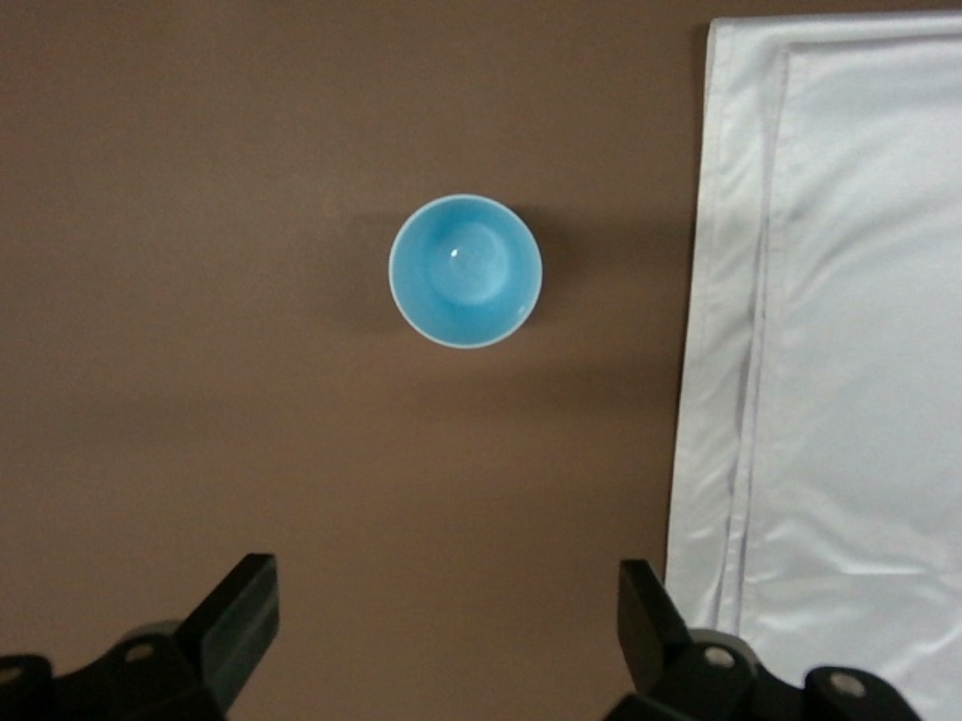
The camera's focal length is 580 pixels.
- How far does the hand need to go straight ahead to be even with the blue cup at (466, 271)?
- The blue cup at (466, 271) is 0.212 m ahead.
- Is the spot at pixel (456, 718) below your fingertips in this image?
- Yes.
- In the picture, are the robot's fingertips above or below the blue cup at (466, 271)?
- The robot's fingertips appear below the blue cup at (466, 271) in the picture.
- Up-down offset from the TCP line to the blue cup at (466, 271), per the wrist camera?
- About 0.104 m up.
